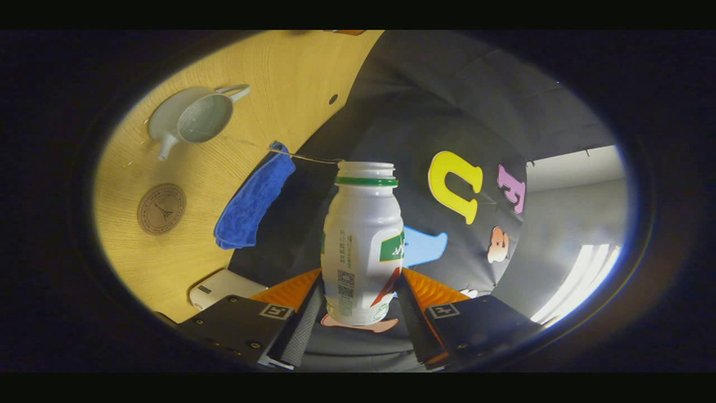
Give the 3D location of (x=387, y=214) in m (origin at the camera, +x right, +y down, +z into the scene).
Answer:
(0.019, -0.003, 0.104)

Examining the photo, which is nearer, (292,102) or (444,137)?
(292,102)

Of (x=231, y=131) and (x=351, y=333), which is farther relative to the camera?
(x=351, y=333)

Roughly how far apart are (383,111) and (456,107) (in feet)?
1.185

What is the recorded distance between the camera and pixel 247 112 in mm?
204

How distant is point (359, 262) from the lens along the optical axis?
0.106 m

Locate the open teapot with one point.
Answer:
(193,117)

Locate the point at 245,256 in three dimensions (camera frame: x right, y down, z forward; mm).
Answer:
(-331, 128, 481)

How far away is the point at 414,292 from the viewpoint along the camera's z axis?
0.102m

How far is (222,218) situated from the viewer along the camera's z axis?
0.293 meters

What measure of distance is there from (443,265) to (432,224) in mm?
171

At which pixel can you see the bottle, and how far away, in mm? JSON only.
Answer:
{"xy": [363, 240], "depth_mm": 102}

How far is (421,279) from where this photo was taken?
0.119 m

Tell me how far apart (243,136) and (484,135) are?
0.886 metres

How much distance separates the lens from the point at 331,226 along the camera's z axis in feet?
0.357

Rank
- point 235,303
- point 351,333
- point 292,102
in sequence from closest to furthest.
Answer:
1. point 235,303
2. point 292,102
3. point 351,333

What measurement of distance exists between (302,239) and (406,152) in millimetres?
468

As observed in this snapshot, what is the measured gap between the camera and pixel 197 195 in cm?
19.8

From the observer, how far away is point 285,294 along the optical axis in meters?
0.101

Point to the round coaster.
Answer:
(161,208)
